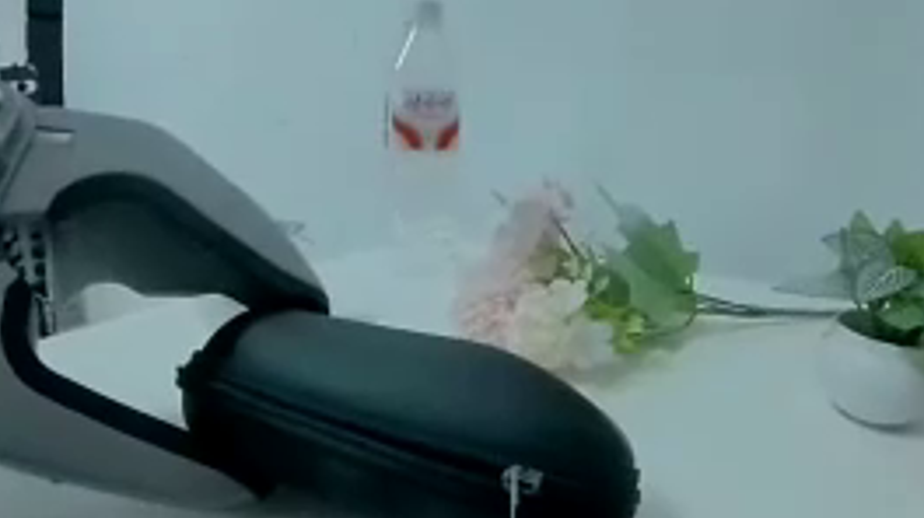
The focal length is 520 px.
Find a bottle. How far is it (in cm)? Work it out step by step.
Position in the image: (425, 89)
Opposite edges: (421, 1), (421, 243)
Span in the image = 243 - 1 = 242 px
True span ≈ 19.5 cm
Distance = focal length * true span / span in the image = 520 * 19.5 / 242 = 41.9 cm
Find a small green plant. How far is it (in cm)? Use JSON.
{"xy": [890, 281], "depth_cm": 19.2}
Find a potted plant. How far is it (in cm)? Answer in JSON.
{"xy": [883, 362], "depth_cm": 19.5}
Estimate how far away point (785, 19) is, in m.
0.465
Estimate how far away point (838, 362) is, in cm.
21.8
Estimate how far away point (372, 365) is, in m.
0.144
